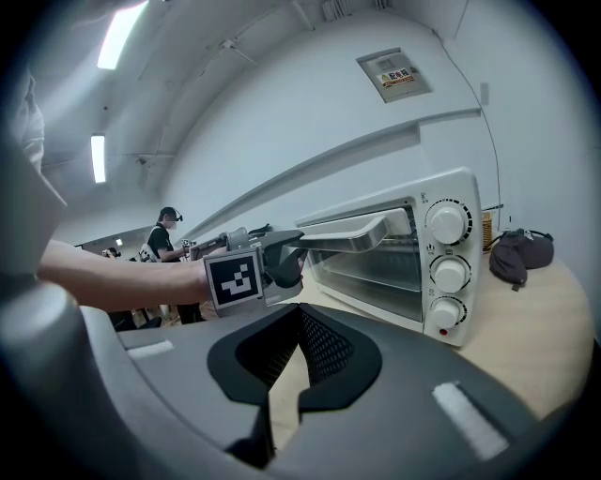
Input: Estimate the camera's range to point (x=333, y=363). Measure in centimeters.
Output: Close to 6.6 centimeters.
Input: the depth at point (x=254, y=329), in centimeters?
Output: It's 6.9 centimeters away.
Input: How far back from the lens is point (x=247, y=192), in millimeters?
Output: Point (x=247, y=192) sits about 1446 millimeters away.
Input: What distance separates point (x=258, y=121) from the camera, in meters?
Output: 1.188 meters or so.
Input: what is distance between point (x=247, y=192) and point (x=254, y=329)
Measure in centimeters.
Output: The distance is about 157.1 centimeters.
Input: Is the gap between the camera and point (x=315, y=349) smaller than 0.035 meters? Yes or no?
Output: No.
